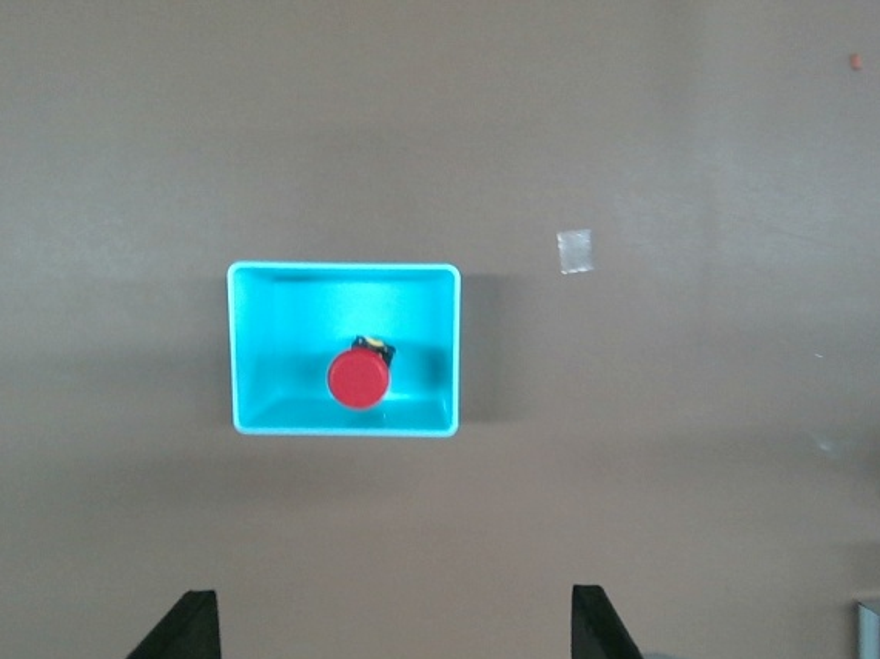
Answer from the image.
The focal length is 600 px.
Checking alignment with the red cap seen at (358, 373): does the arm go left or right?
left
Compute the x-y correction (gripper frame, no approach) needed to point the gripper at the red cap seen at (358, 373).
left 40 mm and up 45 mm
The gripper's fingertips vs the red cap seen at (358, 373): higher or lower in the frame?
lower
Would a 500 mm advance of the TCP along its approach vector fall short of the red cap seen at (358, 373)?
no
